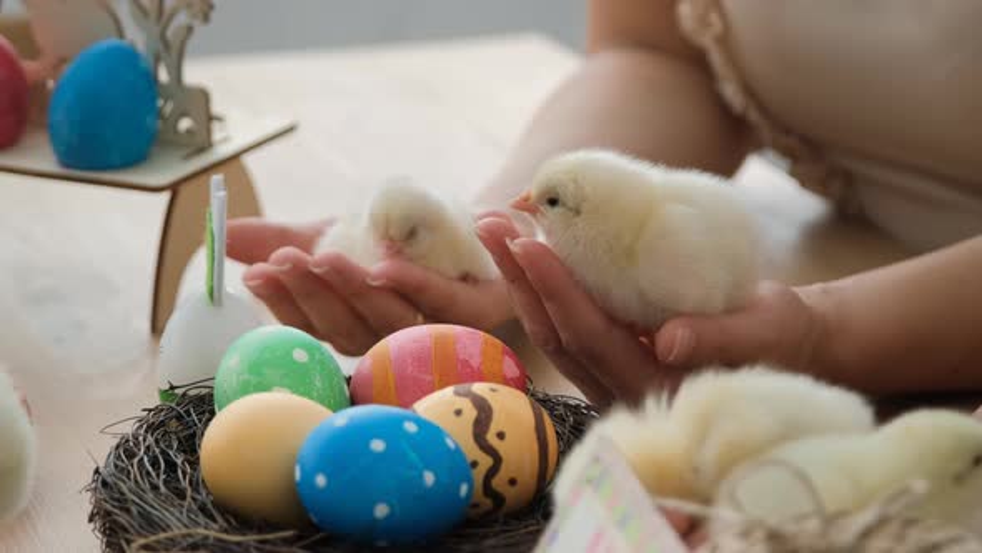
[INFO] the teal blue egg at [104, 109] width, estimated: 1.9 in
[INFO] the pale yellow egg at [260, 455] width, estimated: 1.6 in
[INFO] the decorated egg in nest at [383, 477] width, estimated: 1.7 in
[INFO] the pink egg with stripes at [433, 363] size along longest axis: 2.2 in
[INFO] larger camera distance the white egg at [202, 337] or the decorated egg in nest at [383, 477]: the white egg
